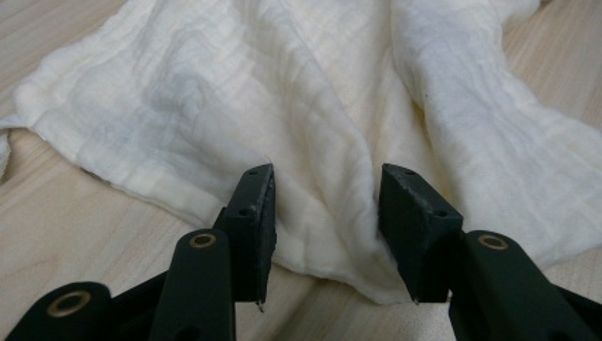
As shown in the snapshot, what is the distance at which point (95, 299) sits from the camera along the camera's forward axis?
0.054 metres

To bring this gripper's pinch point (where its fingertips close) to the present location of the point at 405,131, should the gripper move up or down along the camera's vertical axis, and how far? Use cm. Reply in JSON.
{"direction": "up", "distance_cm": 2.1}

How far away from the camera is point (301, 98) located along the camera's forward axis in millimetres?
110

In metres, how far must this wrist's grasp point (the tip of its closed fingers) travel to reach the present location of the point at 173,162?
0.061

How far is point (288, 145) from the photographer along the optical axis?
0.371ft

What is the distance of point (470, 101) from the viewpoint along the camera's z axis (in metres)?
0.104

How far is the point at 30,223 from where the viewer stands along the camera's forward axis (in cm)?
11.2

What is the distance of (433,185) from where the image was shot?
0.101 m

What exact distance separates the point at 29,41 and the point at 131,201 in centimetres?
10.4

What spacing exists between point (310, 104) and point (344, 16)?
73 mm

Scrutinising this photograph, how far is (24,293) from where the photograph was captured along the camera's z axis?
4.05 inches

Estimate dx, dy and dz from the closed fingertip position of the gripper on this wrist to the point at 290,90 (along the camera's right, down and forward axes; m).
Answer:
(-0.014, -0.039, 0.009)

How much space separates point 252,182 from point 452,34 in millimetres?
97

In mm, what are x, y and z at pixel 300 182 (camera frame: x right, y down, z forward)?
(0, 4, 102)

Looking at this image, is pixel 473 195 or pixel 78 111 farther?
pixel 78 111

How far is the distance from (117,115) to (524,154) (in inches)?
6.15

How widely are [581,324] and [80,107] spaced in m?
0.168

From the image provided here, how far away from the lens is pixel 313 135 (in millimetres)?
103

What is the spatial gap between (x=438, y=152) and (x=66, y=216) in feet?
0.442

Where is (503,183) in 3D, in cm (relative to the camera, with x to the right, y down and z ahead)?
(6.3, 0.4, 9.5)

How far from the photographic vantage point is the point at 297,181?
0.102 m

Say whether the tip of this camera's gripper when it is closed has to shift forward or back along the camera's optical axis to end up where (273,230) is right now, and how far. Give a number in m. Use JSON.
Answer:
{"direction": "back", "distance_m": 0.023}

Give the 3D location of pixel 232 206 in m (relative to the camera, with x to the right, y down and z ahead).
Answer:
(-0.017, 0.009, 0.074)

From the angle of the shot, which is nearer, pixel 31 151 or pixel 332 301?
pixel 332 301

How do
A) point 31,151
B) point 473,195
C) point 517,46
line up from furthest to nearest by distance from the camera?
point 517,46 → point 31,151 → point 473,195

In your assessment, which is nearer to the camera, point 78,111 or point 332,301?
point 332,301

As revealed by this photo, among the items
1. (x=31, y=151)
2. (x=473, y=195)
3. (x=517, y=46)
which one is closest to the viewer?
(x=473, y=195)
